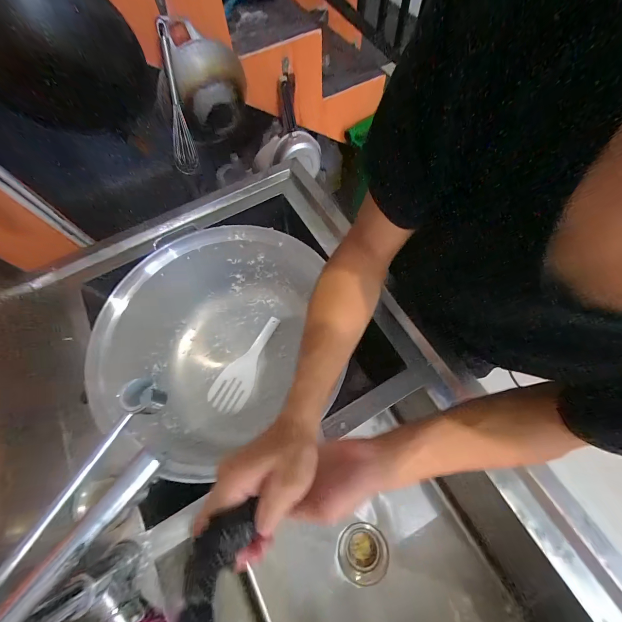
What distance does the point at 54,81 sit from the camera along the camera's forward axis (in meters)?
0.656

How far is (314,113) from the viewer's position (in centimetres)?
107.7

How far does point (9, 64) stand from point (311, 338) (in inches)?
35.69

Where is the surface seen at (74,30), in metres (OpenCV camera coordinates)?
(-0.483, -0.574, 0.558)

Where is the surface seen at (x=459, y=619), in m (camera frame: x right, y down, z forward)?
(0.316, 0.656, 0.579)

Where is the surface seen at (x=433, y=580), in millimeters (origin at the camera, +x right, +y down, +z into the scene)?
(274, 606, 613)

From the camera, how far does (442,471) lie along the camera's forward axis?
309 millimetres

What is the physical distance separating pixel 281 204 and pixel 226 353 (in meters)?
0.398

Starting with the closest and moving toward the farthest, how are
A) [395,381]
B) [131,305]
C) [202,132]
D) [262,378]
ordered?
[395,381]
[131,305]
[262,378]
[202,132]

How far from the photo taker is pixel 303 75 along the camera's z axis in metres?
0.922

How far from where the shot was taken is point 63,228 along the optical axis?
2.985ft

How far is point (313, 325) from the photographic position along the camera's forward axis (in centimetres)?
32.6

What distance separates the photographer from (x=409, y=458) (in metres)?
0.314

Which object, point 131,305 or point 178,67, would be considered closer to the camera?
point 131,305

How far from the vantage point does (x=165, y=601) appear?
39.5cm

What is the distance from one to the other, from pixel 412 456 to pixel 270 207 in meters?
0.583

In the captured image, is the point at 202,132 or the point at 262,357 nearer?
the point at 262,357

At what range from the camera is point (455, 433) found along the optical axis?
1.062ft

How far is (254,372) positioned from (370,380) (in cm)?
30.1

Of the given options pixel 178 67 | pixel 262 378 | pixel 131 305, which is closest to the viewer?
pixel 131 305

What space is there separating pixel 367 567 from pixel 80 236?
1313 millimetres

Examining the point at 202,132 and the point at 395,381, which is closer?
the point at 395,381

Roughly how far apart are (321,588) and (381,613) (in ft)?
0.452
